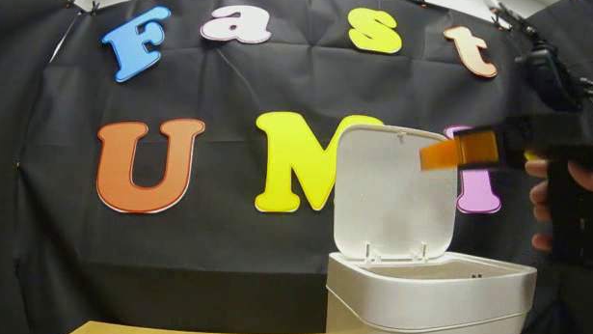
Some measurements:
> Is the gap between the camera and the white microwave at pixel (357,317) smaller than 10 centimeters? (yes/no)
no white microwave in view
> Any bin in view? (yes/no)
yes
